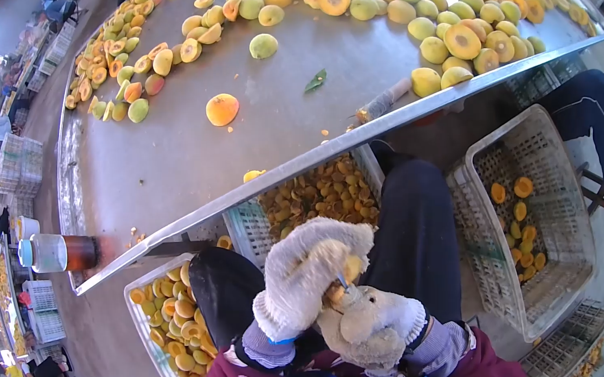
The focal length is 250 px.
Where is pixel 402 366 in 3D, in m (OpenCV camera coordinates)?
(0.142, 0.247, 0.262)

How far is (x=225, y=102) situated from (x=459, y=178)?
0.55 m

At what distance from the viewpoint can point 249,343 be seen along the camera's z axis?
0.23 metres

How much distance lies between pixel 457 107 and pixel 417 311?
56.1cm

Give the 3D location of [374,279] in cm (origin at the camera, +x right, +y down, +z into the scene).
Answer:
(11.0, 13.7, 35.0)

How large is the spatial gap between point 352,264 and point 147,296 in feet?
2.39

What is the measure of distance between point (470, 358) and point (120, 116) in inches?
34.82

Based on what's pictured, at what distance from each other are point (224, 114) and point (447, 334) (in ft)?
1.64

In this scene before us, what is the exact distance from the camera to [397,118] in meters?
0.33

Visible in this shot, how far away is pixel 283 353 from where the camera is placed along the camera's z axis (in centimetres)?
23.9

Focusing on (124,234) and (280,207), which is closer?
(124,234)

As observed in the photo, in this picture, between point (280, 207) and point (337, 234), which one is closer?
point (337, 234)

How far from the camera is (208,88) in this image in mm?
479

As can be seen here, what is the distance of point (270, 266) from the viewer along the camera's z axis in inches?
8.18

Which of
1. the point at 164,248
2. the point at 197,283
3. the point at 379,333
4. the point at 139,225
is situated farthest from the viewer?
the point at 164,248

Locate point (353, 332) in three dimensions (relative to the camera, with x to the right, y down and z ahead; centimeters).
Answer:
(4.4, 11.9, 18.1)

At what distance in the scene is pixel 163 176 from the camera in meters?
0.47

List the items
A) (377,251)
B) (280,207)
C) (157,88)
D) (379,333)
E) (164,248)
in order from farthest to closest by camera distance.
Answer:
(280,207) → (164,248) → (157,88) → (377,251) → (379,333)

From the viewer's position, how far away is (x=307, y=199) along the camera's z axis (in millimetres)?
755

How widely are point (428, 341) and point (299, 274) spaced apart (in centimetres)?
20.2

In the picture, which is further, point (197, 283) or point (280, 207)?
point (280, 207)

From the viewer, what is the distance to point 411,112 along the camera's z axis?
1.070ft

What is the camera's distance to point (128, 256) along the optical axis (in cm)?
40.1
